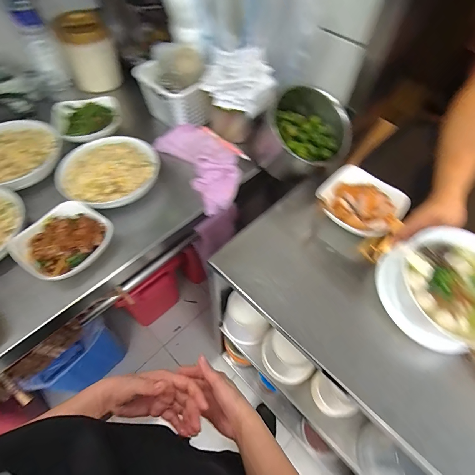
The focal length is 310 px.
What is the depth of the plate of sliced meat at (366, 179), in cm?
61.7
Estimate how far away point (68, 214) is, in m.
0.540
